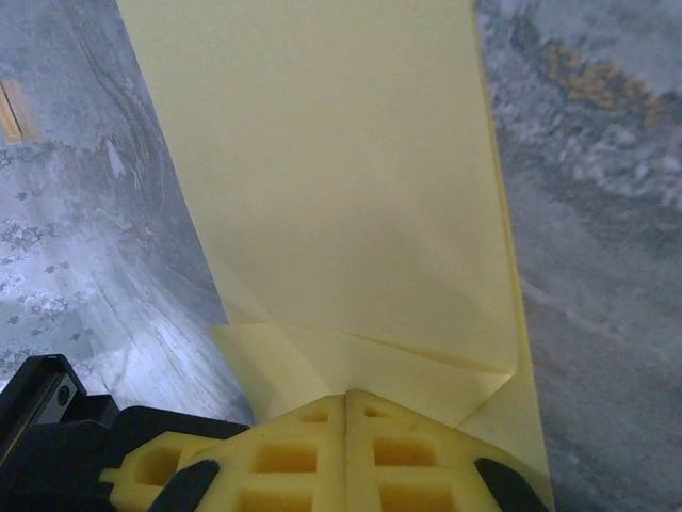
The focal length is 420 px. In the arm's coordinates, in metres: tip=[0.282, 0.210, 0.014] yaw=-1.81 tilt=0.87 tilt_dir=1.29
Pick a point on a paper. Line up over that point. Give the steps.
Paper: at (327, 127)
Spot straight below the gripper: (356, 408)
Error right in the picture ≈ -0.004 m
Error up in the picture ≈ 0.061 m
Picture right, in the arm's axes = (cos(yaw), sin(yaw)) = (cos(-1.81), sin(-1.81)) = (-0.237, -0.972)
Picture up, in the arm's axes = (-sin(yaw), cos(yaw)) = (0.972, -0.237)
Move = error right × picture right + error up × picture up = -0.004 × (-0.237, -0.972) + 0.061 × (0.972, -0.237) = (0.060, -0.011) m
Goal = tip + move = (0.282, 0.210) + (0.060, -0.011) = (0.342, 0.199) m
Distance to move = √(0.060² + (-0.011)²) = 0.061 m
Lined up before moving (within 0.02 m)? 0.061 ≥ 0.02, so no
